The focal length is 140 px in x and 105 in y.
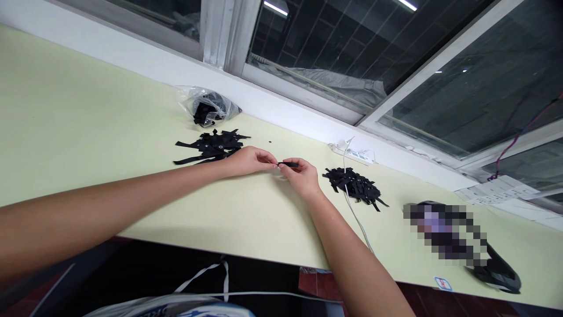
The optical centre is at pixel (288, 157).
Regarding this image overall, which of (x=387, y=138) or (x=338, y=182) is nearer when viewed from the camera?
(x=338, y=182)

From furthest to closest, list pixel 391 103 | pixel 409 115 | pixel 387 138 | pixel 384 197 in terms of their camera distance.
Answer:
pixel 409 115, pixel 387 138, pixel 391 103, pixel 384 197

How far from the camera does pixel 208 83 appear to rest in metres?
0.572

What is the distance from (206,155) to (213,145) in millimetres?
44

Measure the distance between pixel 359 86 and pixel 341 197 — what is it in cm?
76.6

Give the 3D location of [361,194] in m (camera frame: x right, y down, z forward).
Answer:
(0.234, 0.159, 0.453)

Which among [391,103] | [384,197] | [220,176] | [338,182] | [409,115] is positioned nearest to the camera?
[220,176]

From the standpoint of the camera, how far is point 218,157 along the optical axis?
0.359 m

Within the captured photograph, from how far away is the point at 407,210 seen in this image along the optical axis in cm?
48.5

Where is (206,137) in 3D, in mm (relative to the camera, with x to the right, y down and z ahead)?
(-225, -70, 382)

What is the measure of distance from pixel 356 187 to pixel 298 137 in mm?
375

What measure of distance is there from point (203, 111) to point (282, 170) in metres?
0.384

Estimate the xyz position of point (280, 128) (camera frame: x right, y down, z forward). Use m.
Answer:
(-0.042, -0.181, 0.665)

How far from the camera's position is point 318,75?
0.760 meters

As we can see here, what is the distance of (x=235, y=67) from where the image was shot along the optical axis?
606 millimetres

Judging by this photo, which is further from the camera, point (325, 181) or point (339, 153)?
point (339, 153)

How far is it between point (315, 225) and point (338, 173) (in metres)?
0.264

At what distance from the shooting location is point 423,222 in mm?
438

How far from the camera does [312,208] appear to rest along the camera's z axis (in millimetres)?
280

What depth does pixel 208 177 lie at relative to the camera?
0.243 meters

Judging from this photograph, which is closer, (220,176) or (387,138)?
(220,176)

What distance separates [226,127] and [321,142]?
17.37 inches

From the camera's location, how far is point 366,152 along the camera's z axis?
71.7cm
